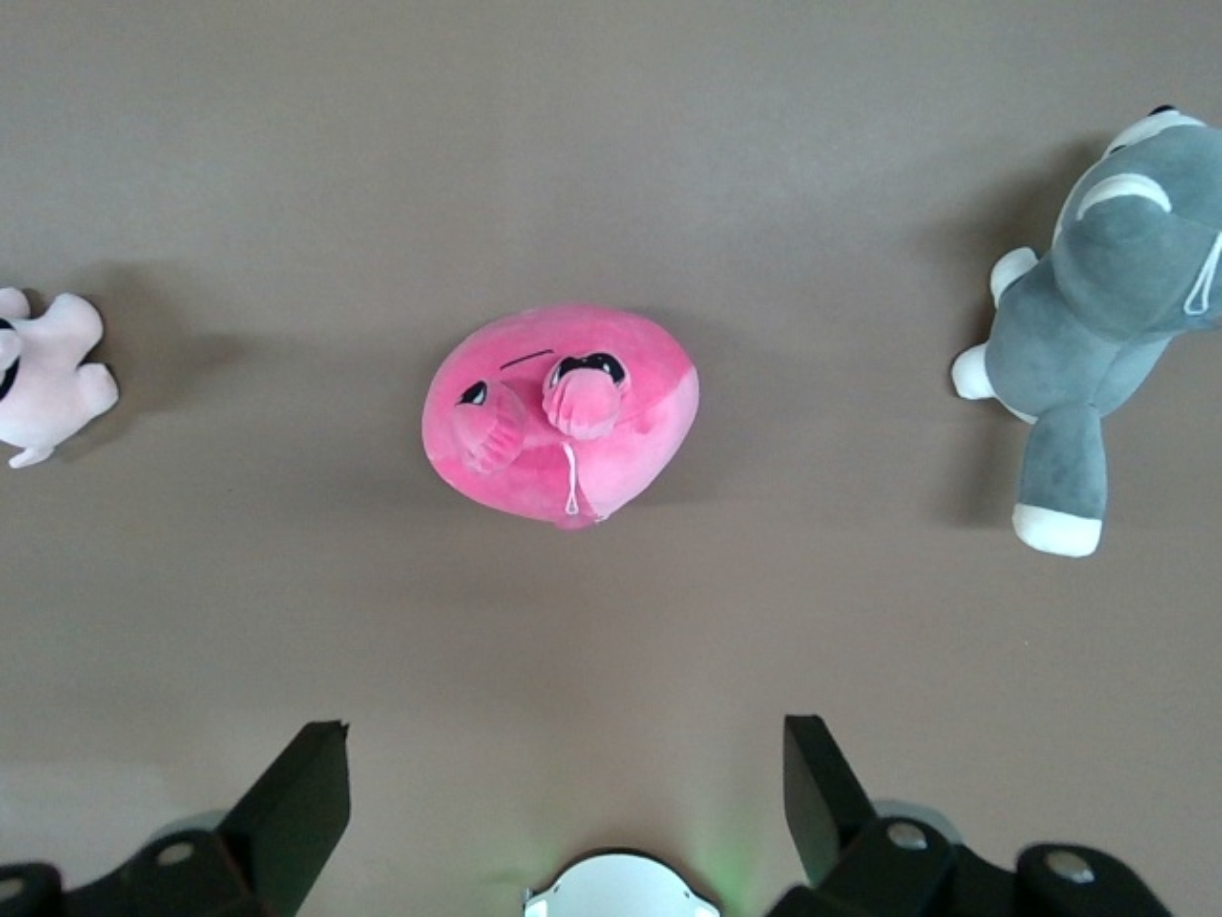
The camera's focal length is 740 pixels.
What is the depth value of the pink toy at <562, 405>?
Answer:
about 0.40 m
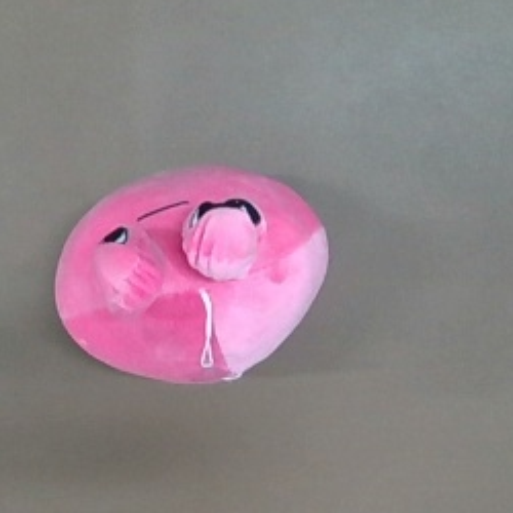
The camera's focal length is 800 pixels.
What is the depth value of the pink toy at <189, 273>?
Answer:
about 0.48 m
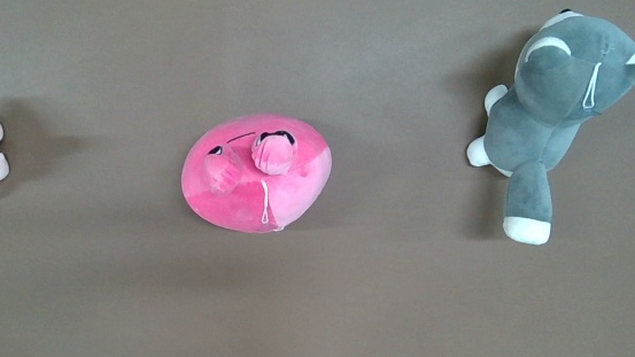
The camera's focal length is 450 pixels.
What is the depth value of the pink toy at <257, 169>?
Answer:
about 0.49 m
